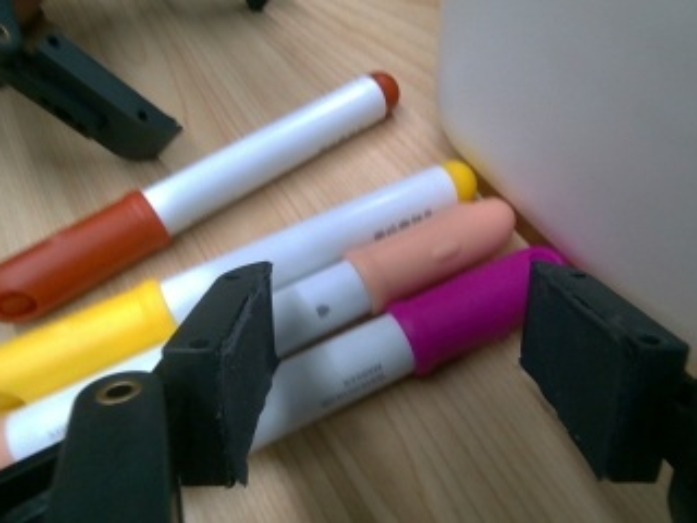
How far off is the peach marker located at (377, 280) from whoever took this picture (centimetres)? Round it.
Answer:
11
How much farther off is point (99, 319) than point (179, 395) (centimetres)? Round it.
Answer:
5
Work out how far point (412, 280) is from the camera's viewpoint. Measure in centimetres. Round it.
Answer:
11
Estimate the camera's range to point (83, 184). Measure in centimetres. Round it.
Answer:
15
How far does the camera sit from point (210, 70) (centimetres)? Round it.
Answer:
19
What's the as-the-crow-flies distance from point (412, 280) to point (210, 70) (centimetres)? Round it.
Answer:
13
